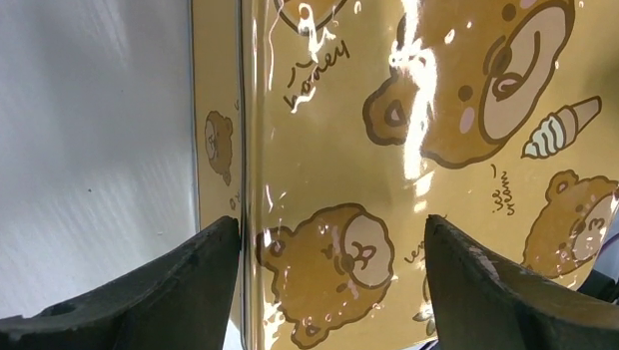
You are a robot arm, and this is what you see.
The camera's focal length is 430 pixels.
Q: Are the camera and the spot at pixel [139, 79] less than 0.3 metres apart? Return a boolean.
A: True
Q: how far away is the spot at pixel [249, 254] from the spot at pixel [360, 155]
A: approx 0.048 metres
Q: how far apart the spot at pixel [586, 112] and the spot at pixel [585, 158]
A: Roughly 0.023 metres.
Q: Give me the range from the camera to the spot at pixel [312, 156].
A: The depth is 0.131 metres.
Q: Which one's nearer, the spot at pixel [585, 158] or the spot at pixel [360, 155]?
A: Going with the spot at pixel [360, 155].
